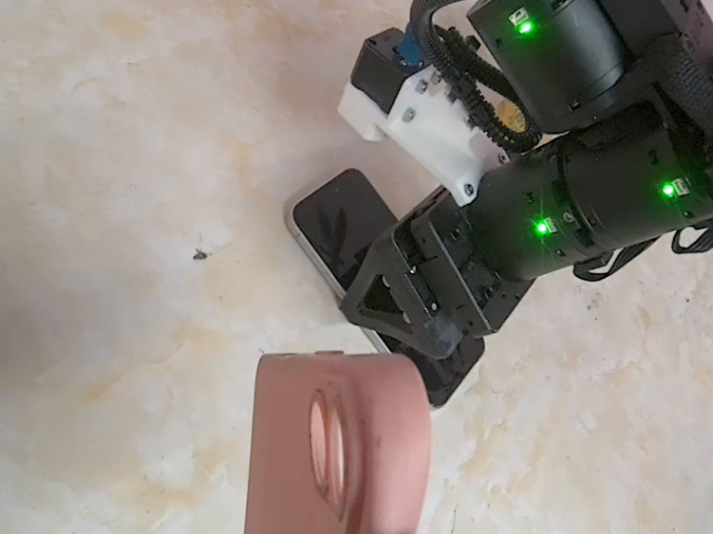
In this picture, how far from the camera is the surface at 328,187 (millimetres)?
408
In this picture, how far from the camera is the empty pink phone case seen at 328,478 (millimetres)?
104
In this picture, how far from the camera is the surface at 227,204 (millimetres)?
375
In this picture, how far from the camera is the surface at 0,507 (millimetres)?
262
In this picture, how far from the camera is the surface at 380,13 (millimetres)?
532
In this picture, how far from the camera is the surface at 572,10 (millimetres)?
231
